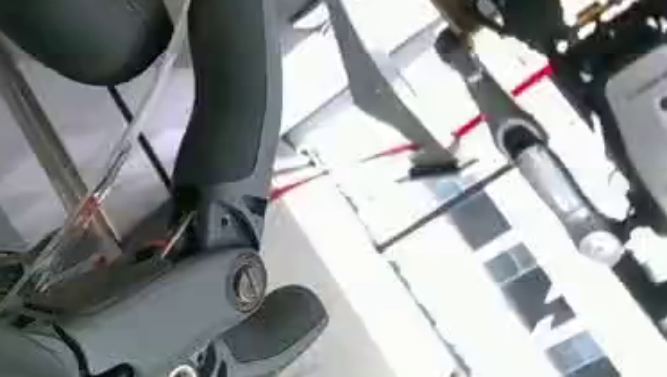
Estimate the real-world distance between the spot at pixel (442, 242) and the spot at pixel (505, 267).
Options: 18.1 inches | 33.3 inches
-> 18.1 inches
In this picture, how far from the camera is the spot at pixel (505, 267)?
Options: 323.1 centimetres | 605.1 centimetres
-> 605.1 centimetres
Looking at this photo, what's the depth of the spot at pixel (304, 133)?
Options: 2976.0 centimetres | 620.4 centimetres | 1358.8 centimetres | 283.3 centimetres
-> 620.4 centimetres
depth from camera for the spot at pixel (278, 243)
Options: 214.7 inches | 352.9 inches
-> 214.7 inches
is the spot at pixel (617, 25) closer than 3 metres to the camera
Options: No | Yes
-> Yes
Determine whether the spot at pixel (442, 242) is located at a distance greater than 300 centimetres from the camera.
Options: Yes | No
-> Yes
